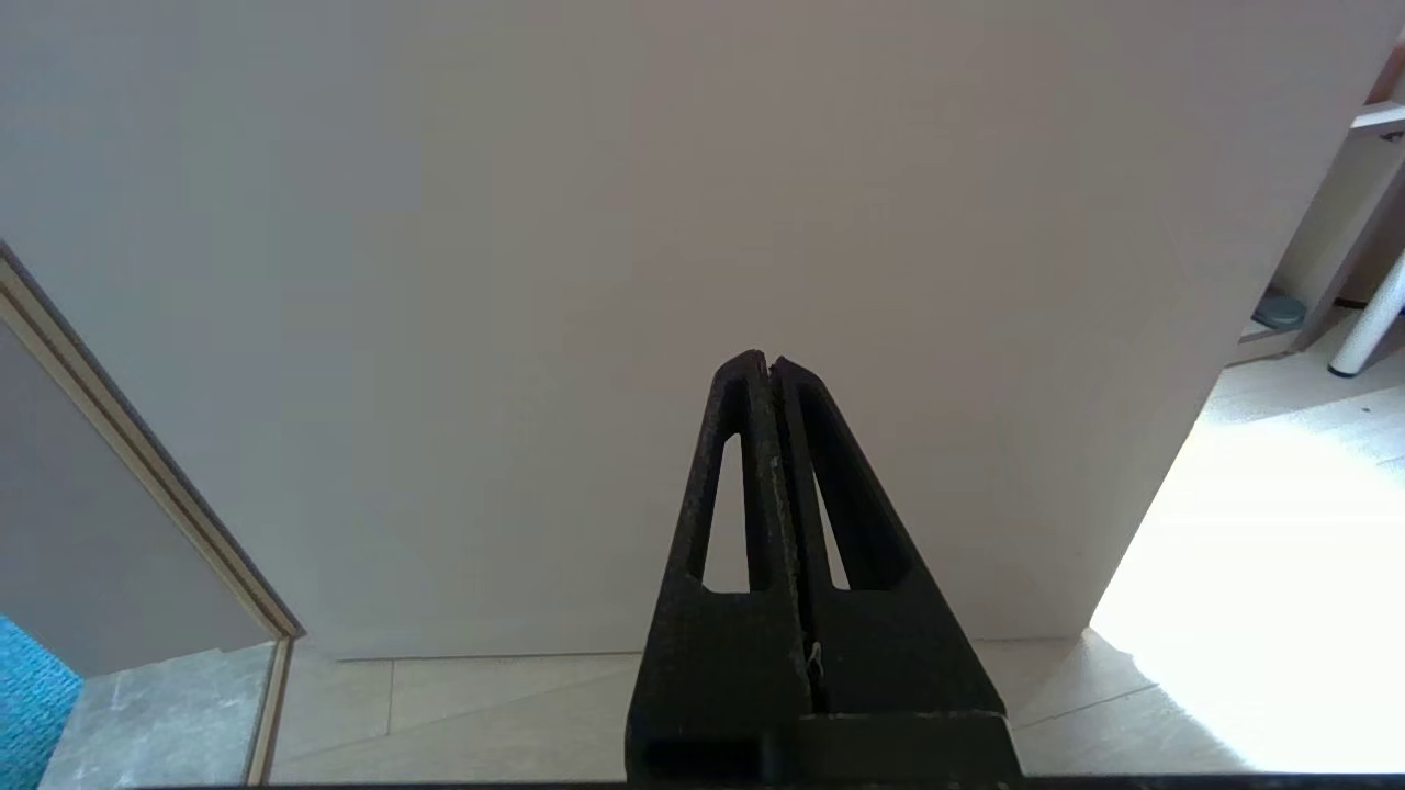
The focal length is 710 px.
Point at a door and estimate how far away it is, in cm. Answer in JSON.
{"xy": [548, 275], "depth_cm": 52.2}
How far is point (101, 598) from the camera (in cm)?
78.1
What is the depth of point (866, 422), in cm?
61.9
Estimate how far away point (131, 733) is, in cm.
81.6
